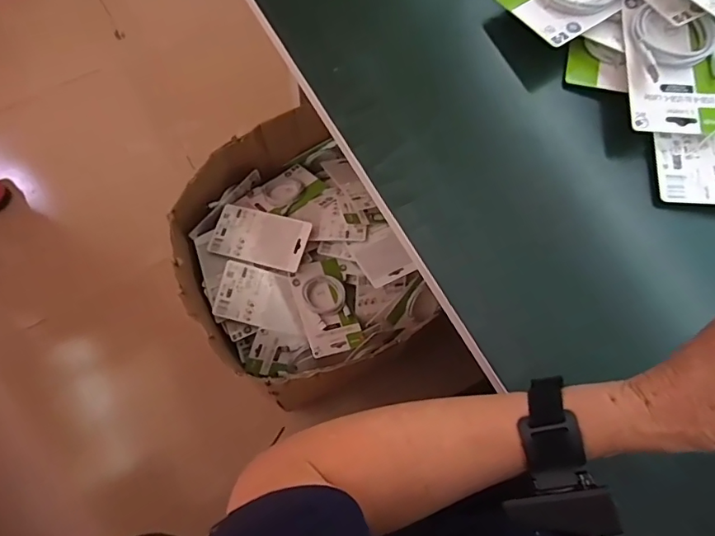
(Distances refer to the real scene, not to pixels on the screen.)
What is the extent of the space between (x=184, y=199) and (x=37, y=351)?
0.662m

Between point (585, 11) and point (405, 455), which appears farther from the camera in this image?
point (585, 11)

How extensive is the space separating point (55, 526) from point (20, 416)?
0.832 feet

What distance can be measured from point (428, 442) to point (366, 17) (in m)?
0.900

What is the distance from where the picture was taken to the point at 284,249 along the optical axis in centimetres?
90.9

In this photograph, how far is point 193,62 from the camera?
1.636 metres

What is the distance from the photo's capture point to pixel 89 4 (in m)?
1.654

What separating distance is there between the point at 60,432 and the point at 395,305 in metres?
0.849

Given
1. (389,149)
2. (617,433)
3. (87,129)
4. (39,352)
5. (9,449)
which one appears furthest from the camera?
(87,129)

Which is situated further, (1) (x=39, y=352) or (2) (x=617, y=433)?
(1) (x=39, y=352)

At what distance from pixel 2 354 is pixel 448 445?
3.925ft

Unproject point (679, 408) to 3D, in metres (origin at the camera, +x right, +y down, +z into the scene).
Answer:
(0.185, 0.081, 0.283)

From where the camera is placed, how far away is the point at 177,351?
4.755 ft

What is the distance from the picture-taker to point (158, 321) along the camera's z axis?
4.725 ft

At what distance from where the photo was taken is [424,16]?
0.913 metres

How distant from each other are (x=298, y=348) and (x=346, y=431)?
580mm

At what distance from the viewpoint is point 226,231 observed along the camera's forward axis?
3.093ft

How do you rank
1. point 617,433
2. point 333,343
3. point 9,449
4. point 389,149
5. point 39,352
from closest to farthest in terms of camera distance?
point 617,433, point 389,149, point 333,343, point 9,449, point 39,352

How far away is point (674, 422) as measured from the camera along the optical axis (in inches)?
11.23

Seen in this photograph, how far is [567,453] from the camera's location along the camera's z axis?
0.307m

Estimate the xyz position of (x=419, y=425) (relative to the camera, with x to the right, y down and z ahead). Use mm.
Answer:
(41, 105, 328)

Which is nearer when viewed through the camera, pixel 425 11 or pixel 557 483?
pixel 557 483

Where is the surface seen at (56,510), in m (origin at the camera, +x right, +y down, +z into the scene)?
(-0.651, 0.527, 1.078)
